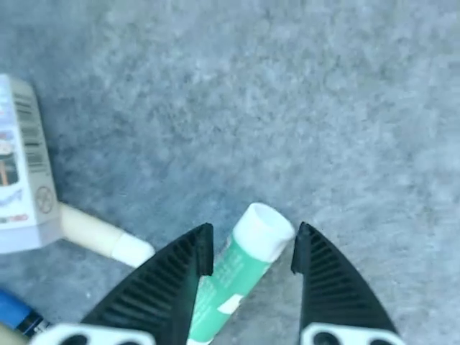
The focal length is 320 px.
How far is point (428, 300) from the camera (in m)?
0.134
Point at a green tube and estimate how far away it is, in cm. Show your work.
Pixel: (233, 276)
Edges: (214, 264), (249, 290)
Apparent span = √((249 - 214)² + (290 - 264)²) = 44 px
Real span ≈ 1.6 cm
Depth = focal length · real span / apparent span = 320 · 1.6 / 44 = 11.6 cm
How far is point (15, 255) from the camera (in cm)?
14.7
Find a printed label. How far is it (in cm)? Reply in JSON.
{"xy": [21, 165], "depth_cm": 10.8}
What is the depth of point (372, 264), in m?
0.131
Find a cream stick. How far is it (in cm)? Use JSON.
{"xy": [101, 233], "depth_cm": 12.9}
